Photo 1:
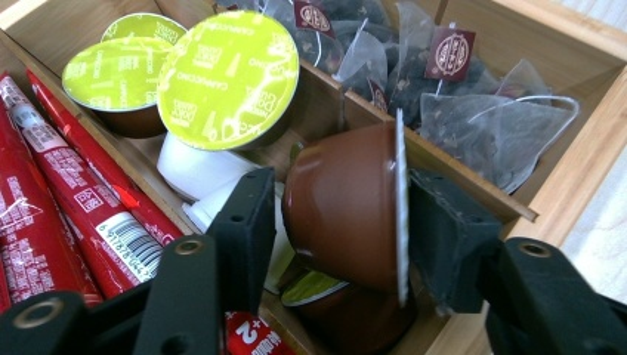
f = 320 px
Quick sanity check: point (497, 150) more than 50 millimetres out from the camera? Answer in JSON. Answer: {"result": true}
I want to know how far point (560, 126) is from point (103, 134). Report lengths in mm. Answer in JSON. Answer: {"result_mm": 166}
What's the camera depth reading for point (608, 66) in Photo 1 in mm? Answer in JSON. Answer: {"result_mm": 112}
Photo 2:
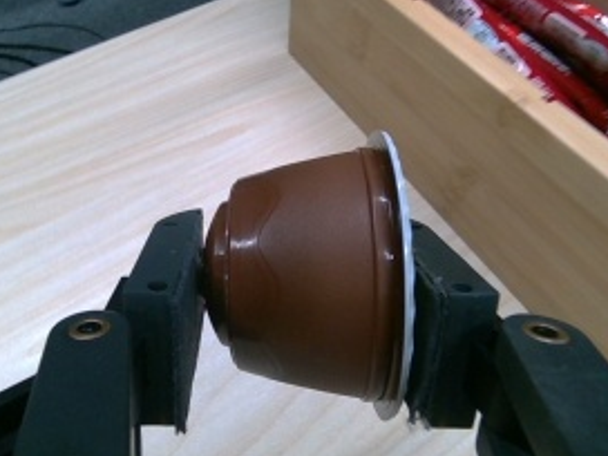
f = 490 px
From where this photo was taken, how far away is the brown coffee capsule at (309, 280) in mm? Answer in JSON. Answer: {"result_mm": 81}
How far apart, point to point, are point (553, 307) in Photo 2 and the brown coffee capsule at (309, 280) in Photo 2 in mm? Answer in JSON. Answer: {"result_mm": 154}
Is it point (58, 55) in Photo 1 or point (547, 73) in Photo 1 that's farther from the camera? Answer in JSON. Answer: {"result": "point (58, 55) in Photo 1"}
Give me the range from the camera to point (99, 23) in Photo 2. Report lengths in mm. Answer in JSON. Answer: {"result_mm": 1325}
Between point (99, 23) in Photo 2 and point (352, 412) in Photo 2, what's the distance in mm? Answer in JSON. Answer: {"result_mm": 1447}
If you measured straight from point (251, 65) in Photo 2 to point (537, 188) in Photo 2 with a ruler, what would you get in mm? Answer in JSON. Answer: {"result_mm": 178}
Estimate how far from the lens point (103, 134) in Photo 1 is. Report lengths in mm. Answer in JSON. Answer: {"result_mm": 120}
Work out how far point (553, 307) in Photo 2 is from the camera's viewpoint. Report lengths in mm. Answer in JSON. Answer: {"result_mm": 200}
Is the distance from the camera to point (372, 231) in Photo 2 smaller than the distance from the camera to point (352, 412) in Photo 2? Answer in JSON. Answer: {"result": true}
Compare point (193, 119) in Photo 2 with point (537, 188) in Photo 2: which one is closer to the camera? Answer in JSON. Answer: {"result": "point (537, 188) in Photo 2"}
